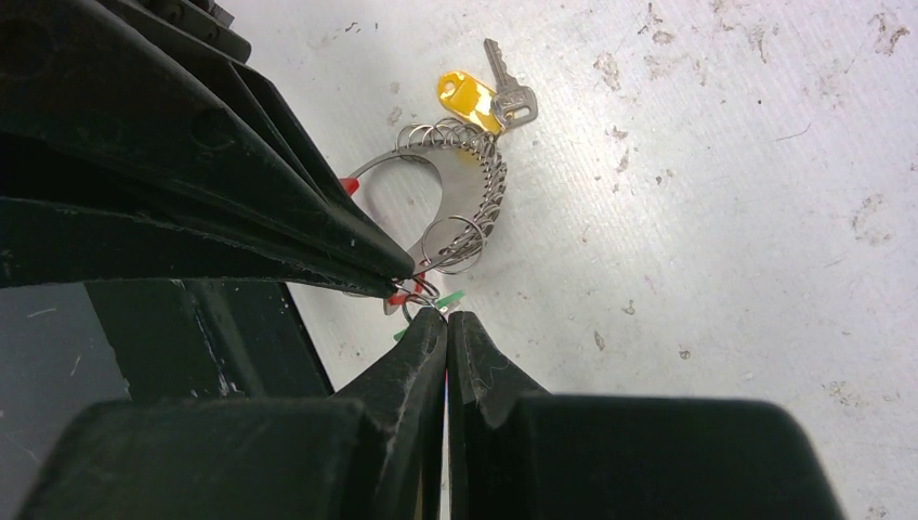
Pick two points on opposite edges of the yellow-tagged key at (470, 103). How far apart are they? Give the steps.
Real span: about 2.2 cm
Endpoints: (462, 118), (482, 85)
Span in pixels = sqrt((482 - 462)^2 + (118 - 85)^2) = 39 px
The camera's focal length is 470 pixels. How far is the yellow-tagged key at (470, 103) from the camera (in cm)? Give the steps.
Depth = focal length * real span / span in pixels = 470 * 2.2 / 39 = 26.5 cm
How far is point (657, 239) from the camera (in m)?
0.25
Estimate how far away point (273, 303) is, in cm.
29.6
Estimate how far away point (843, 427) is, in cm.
23.5
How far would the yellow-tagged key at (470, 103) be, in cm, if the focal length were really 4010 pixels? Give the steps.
Depth = focal length * real span / span in pixels = 4010 * 2.2 / 39 = 226.2 cm
